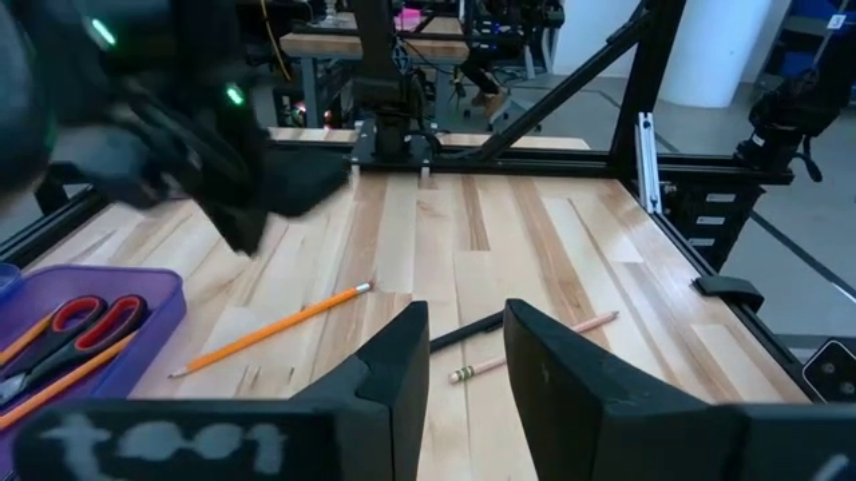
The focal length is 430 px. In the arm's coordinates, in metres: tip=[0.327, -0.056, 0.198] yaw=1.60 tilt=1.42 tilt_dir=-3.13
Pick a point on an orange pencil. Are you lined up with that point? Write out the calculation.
Orange pencil: pixel (51, 392)
Going straight down, the gripper lands: below the picture
Offset right in the picture ≈ -0.273 m
Offset up in the picture ≈ 0.133 m
Picture right, in the arm's axes = (cos(yaw), sin(yaw)) = (cos(1.60), sin(1.60)) = (-0.029, 1.000)
Picture up, in the arm's axes = (-sin(yaw), cos(yaw)) = (-1.000, -0.029)
Move = offset right * picture right + offset up * picture up = -0.273 * (-0.029, 1.000) + 0.133 * (-1.000, -0.029) = (-0.125, -0.277) m
Target = tip + move = (0.327, -0.056) + (-0.125, -0.277) = (0.202, -0.333) m
Distance to move = sqrt((-0.125)^2 + (-0.277)^2) = 0.304 m
Lined up (within 0.02 m)? 0.304 >= 0.02, so no
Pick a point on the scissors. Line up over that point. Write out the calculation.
Scissors: pixel (72, 342)
Going straight down, the gripper lands: below the picture
Offset right in the picture ≈ -0.290 m
Offset up in the picture ≈ 0.180 m
Picture right, in the arm's axes = (cos(yaw), sin(yaw)) = (cos(1.60), sin(1.60)) = (-0.029, 1.000)
Picture up, in the arm's axes = (-sin(yaw), cos(yaw)) = (-1.000, -0.029)
Move = offset right * picture right + offset up * picture up = -0.290 * (-0.029, 1.000) + 0.180 * (-1.000, -0.029) = (-0.172, -0.295) m
Target = tip + move = (0.327, -0.056) + (-0.172, -0.295) = (0.155, -0.351) m
Distance to move = sqrt((-0.172)^2 + (-0.295)^2) = 0.341 m
Lined up to begin with (within 0.02 m)? 0.341 >= 0.02, so no
